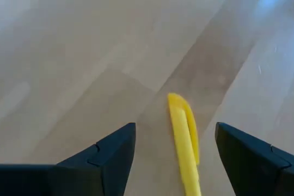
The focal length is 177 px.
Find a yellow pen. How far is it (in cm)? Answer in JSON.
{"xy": [185, 150], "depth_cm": 13.1}
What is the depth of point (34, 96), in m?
0.135
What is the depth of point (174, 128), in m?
0.137
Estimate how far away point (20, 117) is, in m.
0.130
